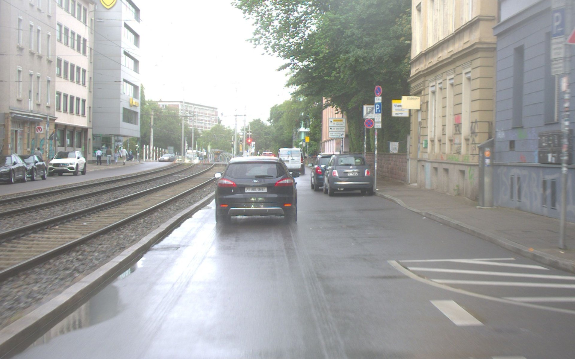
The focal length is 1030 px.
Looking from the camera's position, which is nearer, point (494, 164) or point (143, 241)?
point (143, 241)

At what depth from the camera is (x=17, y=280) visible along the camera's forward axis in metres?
11.9

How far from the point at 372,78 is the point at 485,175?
1677cm

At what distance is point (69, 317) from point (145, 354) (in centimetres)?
220

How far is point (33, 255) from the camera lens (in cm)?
1578

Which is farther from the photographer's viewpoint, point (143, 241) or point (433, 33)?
point (433, 33)

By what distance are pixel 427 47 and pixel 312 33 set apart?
13.9 m

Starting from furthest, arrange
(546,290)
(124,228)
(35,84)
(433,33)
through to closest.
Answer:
(35,84) > (433,33) > (124,228) > (546,290)

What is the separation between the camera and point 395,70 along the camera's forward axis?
146 ft

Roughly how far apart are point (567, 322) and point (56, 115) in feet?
231

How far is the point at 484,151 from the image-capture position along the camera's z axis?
2996cm

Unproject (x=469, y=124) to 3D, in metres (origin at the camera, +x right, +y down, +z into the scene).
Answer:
(5.78, -1.59, 32.21)

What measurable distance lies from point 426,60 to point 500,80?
1283cm

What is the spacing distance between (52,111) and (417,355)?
69.5 m

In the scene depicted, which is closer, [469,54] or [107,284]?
[107,284]

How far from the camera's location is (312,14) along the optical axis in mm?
53347

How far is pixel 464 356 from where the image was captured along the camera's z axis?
25.9 feet

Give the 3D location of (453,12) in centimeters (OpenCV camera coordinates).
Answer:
(586, -567, 3576)

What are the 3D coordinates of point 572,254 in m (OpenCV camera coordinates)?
(4.02, 1.10, 14.39)

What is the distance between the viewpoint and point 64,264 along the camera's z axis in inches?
549

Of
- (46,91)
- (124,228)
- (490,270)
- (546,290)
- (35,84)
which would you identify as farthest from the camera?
(46,91)

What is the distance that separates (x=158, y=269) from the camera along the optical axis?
13952mm

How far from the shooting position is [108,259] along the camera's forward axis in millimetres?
14801
